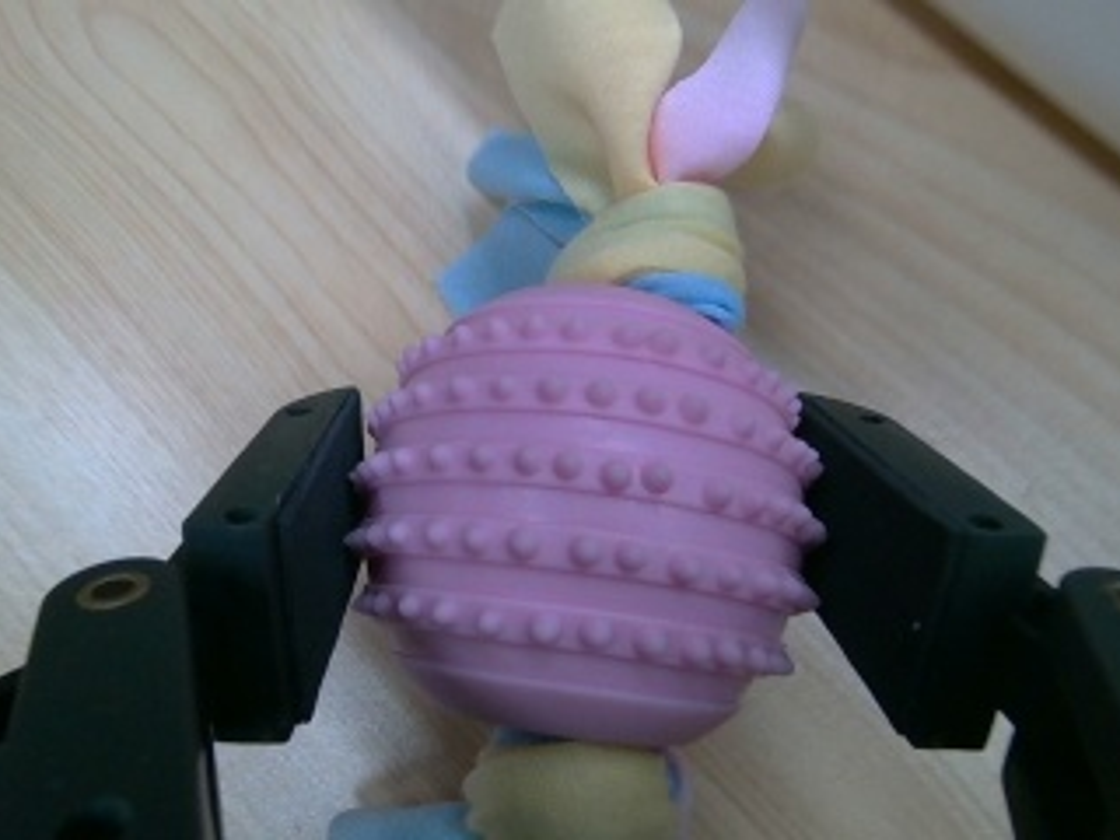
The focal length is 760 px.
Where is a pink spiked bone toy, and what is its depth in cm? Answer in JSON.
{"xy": [589, 533], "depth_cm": 6.9}
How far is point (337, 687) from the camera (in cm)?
12.6
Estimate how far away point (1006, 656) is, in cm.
7.0
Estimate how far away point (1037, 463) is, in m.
0.136
